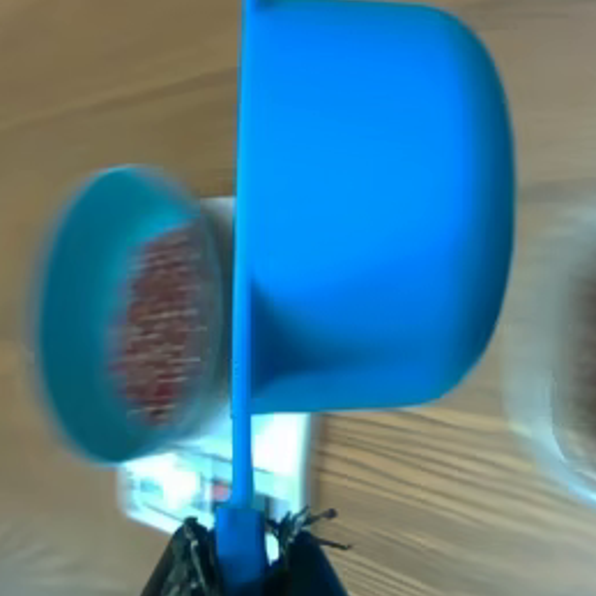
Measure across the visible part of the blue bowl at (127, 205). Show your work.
Physical size ≈ 16.7 cm
Opposite edges: (127, 166), (127, 459)
Size in pixels = 459 − 166 = 293 px
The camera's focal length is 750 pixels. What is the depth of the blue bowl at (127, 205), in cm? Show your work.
Depth = focal length × physical size ÷ size in pixels = 750 × 16.7 ÷ 293 = 42.7 cm
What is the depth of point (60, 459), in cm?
61.5
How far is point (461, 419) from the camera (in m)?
0.38
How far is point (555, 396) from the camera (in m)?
0.35
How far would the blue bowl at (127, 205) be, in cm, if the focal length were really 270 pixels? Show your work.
Depth = focal length × physical size ÷ size in pixels = 270 × 16.7 ÷ 293 = 15.4 cm
